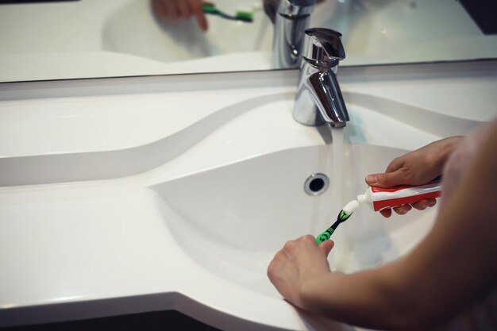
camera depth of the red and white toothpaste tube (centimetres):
89
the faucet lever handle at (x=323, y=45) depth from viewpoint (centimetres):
90
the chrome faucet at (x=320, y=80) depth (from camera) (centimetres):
94
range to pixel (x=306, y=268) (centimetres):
82
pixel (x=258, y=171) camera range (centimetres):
98
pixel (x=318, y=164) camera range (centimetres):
101
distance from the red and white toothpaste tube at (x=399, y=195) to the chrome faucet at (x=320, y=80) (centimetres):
20
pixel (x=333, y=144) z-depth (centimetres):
98
